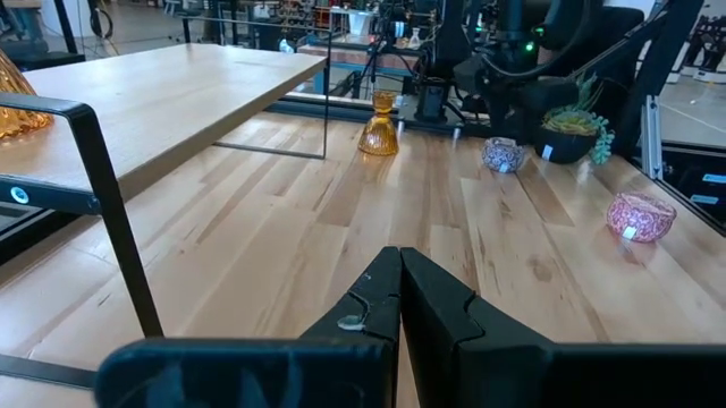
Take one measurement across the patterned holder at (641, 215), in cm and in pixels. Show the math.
Actual span ≈ 5.8 cm
Edge pixels: (633, 240), (647, 196)
Span in the image = √((647 − 633)² + (240 − 196)²) = 46 px
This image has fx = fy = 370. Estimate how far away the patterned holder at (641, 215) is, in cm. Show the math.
Depth = focal length × actual span ÷ span in the image = 370 × 5.8 ÷ 46 = 46.7 cm
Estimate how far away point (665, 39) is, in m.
0.622
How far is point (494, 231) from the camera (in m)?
0.445
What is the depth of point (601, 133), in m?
0.642
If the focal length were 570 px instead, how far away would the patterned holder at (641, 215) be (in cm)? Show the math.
Depth = focal length × actual span ÷ span in the image = 570 × 5.8 ÷ 46 = 71.9 cm
